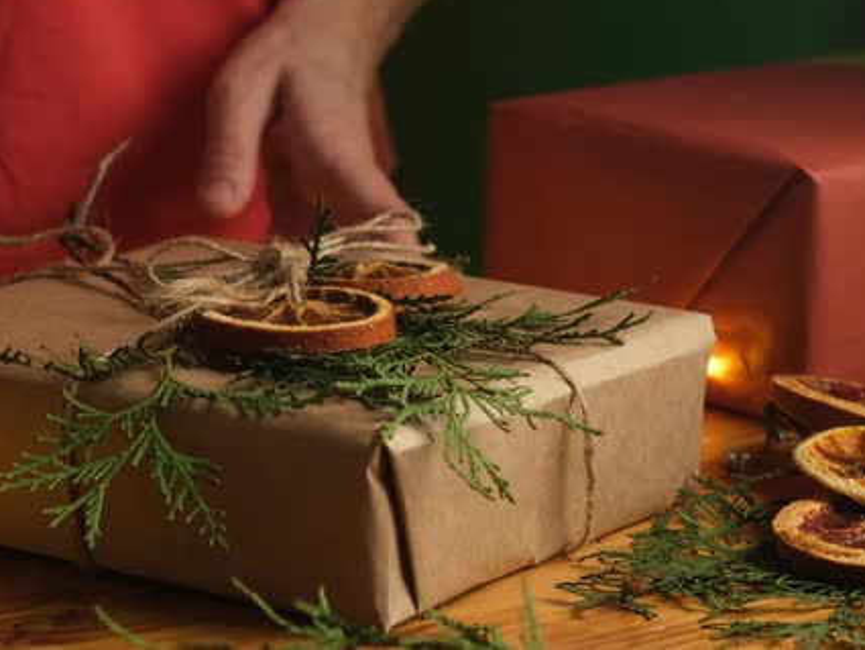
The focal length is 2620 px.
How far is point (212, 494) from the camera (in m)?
0.82
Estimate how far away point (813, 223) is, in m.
1.00
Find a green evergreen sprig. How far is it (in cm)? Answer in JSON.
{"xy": [377, 377], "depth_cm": 82.7}
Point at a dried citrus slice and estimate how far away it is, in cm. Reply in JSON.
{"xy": [304, 325], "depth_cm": 86.1}
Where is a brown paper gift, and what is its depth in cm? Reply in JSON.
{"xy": [287, 459], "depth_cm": 80.6}
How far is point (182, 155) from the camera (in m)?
1.14
